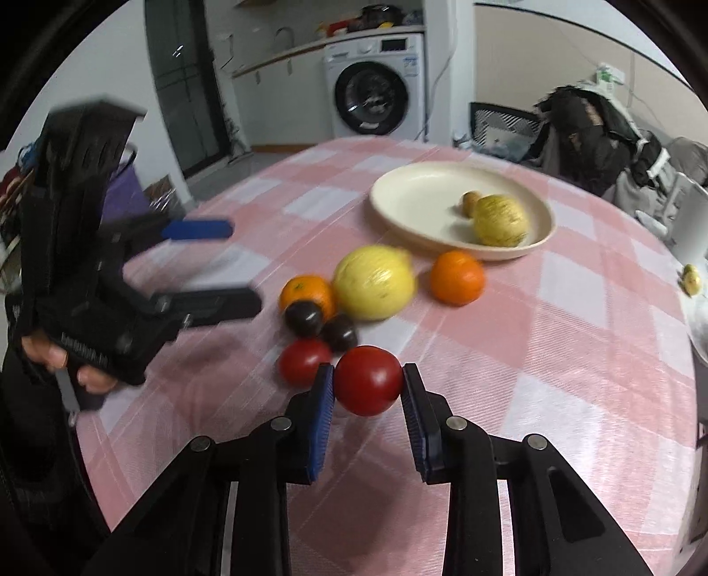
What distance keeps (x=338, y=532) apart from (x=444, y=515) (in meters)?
0.053

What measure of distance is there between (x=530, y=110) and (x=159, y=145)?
2.734m

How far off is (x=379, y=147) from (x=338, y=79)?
1.414 meters

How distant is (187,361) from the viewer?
17.1 centimetres

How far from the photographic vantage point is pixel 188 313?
0.104 m

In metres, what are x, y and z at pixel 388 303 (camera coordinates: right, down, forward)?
(0.013, -0.001, 0.159)

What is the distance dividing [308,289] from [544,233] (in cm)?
22.0

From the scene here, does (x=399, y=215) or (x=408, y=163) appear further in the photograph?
(x=408, y=163)

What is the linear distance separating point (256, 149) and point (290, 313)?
3.112 m

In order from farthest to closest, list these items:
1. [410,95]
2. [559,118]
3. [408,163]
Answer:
[410,95]
[559,118]
[408,163]

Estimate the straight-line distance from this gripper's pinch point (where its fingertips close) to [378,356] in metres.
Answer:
0.022

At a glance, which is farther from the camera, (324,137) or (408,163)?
(324,137)

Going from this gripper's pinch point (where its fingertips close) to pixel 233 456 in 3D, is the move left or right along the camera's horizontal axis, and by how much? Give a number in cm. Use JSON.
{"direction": "left", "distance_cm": 4.0}

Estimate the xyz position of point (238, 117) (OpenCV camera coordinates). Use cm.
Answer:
(-137.7, -202.0, 215.0)

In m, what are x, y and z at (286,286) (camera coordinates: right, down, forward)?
(-0.054, -0.012, 0.176)

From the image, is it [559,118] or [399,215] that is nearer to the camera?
[399,215]

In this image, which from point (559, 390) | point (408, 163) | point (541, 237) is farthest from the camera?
point (408, 163)

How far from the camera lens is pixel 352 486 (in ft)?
0.376

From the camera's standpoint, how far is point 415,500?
10.7 cm

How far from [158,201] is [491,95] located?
2.608 metres

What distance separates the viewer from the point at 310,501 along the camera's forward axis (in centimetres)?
10.9

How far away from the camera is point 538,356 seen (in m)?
0.152

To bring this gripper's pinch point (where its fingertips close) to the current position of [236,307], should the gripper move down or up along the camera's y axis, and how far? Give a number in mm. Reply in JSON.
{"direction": "up", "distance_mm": 35}

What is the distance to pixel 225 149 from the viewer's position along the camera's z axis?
2.265 meters

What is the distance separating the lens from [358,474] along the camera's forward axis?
4.67 inches

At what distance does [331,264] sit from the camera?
227 mm

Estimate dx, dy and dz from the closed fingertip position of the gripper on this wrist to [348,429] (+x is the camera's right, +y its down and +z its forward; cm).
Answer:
(-1.0, 3.0, 0.7)
